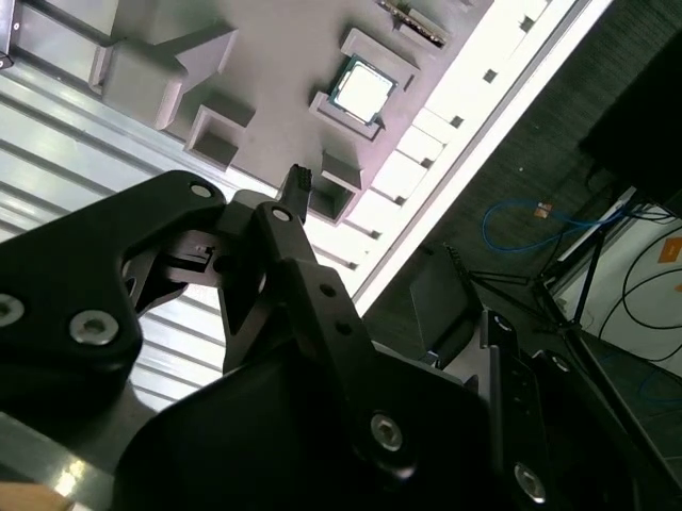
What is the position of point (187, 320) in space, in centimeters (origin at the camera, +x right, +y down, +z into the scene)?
(-16.0, 7.1, 44.5)

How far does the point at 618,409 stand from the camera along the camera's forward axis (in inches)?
38.48

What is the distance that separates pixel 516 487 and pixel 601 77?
1348 millimetres

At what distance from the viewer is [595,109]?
3.815 feet

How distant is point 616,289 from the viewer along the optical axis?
1320 millimetres

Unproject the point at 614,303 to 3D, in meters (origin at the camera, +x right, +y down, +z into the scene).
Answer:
(0.892, 0.163, 1.355)

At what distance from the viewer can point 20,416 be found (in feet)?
0.184

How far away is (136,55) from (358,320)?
0.156 m

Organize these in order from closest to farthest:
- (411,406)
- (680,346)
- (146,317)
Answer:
(411,406) < (146,317) < (680,346)

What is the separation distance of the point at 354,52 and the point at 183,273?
0.785 ft

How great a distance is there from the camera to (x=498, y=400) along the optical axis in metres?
0.083

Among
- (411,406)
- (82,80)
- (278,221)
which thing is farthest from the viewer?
(82,80)

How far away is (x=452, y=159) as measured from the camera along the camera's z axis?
0.350 m

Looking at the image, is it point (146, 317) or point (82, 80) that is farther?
point (146, 317)

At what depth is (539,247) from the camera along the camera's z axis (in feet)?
4.660

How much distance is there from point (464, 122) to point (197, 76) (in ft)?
0.660

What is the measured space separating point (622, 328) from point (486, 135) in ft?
4.646

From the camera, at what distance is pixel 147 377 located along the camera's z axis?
49.1 centimetres

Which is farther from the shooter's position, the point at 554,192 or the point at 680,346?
the point at 680,346

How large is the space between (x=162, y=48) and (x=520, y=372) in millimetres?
193

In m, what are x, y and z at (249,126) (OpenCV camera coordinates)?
(-0.069, -0.099, 0.327)

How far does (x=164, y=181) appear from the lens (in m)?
0.101

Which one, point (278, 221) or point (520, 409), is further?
point (278, 221)
